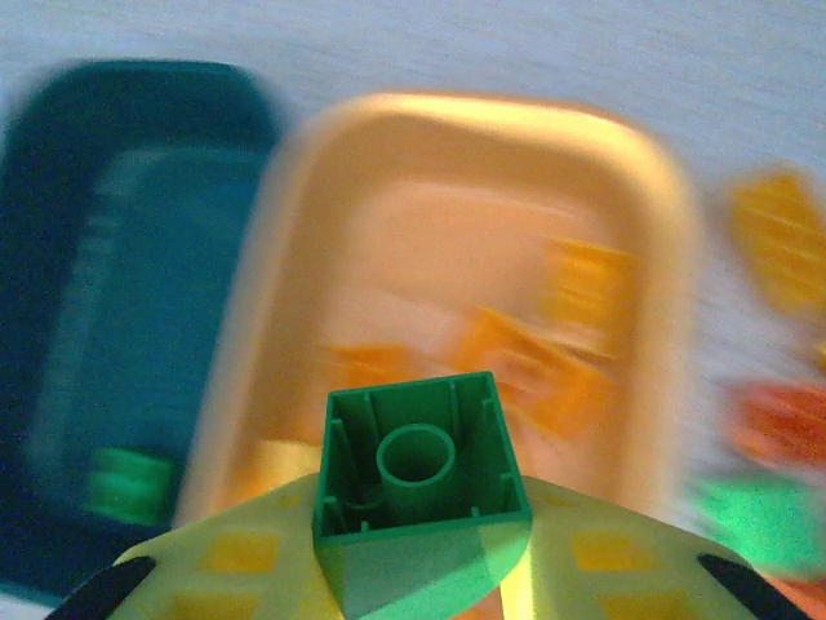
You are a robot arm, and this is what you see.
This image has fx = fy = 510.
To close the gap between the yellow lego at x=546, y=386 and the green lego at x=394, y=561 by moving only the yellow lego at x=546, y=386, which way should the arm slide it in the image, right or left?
Left

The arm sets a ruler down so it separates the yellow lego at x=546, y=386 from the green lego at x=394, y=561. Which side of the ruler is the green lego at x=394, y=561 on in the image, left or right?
Left

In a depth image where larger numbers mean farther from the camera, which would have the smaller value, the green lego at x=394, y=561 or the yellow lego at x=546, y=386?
The green lego

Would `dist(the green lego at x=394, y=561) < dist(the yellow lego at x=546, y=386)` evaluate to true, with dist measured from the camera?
Yes

